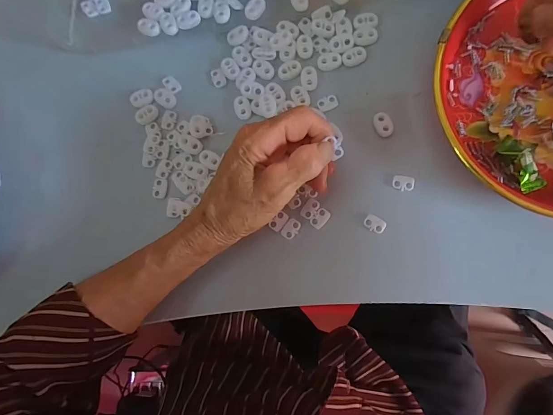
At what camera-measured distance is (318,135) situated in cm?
24.2

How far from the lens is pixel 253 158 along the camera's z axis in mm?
232

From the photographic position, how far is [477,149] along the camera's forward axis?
26.8 centimetres

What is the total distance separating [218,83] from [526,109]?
10.65 inches

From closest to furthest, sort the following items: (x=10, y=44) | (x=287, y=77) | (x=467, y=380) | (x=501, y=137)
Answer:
(x=501, y=137)
(x=287, y=77)
(x=10, y=44)
(x=467, y=380)

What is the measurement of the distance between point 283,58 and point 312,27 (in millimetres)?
39

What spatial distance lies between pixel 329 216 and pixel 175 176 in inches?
5.74

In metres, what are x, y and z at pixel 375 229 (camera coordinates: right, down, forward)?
(0.086, 0.019, 0.280)

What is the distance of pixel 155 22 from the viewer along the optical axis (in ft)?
1.073

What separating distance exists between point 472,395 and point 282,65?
44.2 centimetres

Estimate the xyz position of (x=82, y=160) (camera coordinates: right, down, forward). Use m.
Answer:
(-0.187, -0.045, 0.346)

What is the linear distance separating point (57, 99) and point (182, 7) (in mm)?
144

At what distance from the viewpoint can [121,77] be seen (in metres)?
0.338

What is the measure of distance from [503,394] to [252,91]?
715mm

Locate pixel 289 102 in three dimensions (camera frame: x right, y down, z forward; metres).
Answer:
(0.013, -0.095, 0.308)

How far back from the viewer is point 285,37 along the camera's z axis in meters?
0.313

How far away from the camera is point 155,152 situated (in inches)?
12.68

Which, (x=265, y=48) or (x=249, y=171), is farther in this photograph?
(x=265, y=48)

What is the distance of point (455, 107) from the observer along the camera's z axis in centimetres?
27.9

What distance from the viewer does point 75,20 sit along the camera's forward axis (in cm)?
34.5

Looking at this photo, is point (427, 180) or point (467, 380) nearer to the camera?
point (427, 180)

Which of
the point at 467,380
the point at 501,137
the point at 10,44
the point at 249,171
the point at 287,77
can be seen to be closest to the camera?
the point at 249,171

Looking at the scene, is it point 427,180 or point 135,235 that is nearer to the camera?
point 427,180
